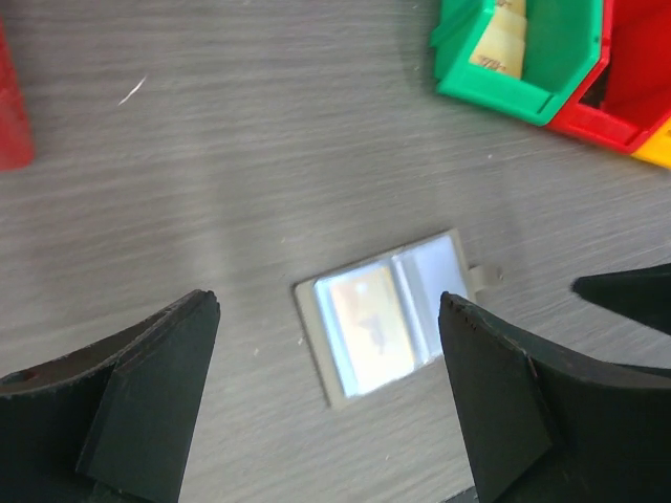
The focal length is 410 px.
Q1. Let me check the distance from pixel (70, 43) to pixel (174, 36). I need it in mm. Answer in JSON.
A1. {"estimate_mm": 66}

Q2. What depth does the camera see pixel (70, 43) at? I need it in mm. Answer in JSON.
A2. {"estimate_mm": 269}

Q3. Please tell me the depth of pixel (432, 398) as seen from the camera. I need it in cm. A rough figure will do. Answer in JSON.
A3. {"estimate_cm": 36}

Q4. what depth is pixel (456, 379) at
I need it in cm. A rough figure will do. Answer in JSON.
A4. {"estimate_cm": 13}

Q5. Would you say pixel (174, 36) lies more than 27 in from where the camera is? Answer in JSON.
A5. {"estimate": false}

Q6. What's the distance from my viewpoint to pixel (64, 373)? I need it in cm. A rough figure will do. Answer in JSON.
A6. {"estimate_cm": 8}

